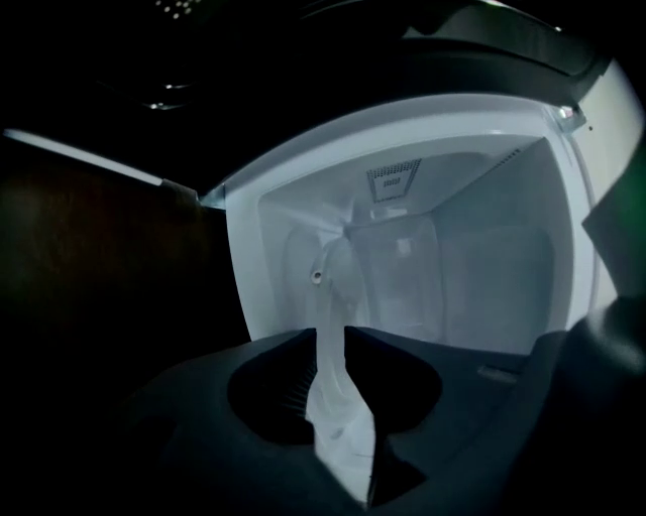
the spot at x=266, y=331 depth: 9.0 centimetres.
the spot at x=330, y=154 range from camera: 7.7 centimetres.
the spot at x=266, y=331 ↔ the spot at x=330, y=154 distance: 11.5 centimetres.
